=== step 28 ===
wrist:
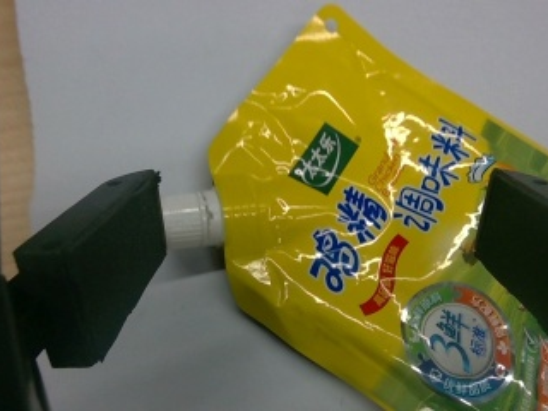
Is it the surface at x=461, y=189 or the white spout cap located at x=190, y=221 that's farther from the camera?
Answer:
surface at x=461, y=189
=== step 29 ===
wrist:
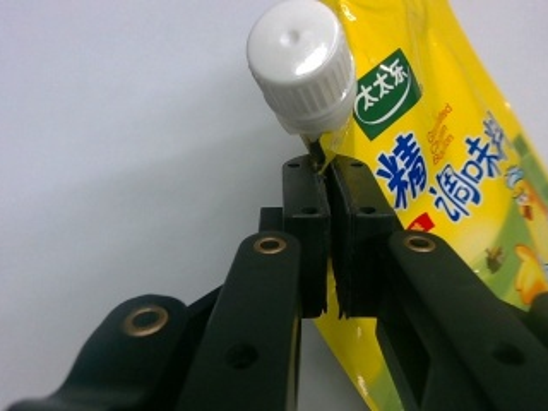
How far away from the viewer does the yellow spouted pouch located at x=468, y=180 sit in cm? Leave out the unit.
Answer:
12.8
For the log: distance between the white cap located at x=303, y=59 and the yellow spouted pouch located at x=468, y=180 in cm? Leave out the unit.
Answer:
8.1
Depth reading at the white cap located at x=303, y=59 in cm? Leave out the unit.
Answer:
8.2
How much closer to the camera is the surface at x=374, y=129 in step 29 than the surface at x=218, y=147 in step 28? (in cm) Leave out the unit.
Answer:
4.7
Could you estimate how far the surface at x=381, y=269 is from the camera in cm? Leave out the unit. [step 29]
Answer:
8.2
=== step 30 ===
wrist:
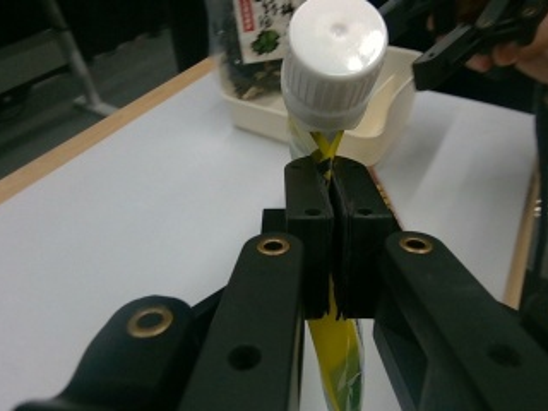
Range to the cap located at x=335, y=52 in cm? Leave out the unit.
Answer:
8.9
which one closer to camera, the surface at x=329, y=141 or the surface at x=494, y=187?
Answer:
surface at x=329, y=141
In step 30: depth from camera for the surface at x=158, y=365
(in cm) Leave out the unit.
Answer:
5.4
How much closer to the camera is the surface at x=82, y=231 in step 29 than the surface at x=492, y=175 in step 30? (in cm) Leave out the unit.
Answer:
25.6
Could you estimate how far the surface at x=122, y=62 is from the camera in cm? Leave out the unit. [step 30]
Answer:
233.1
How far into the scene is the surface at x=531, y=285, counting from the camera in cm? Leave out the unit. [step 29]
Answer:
12.1
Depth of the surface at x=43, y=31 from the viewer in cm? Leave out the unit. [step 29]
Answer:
19.5
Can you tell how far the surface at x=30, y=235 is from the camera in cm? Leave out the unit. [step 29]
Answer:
15.4
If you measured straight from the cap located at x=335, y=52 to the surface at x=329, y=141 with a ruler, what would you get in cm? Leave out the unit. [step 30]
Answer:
2.8
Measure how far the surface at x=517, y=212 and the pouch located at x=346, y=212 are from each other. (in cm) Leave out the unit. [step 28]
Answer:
8.1
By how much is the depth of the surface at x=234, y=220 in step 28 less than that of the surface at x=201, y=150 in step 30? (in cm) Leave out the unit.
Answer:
34.6
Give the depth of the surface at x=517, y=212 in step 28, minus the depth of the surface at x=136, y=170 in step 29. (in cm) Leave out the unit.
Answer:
-9.6
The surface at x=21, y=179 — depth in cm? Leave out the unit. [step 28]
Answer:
15.3
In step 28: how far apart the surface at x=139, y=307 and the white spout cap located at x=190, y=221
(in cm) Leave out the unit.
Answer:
3.6
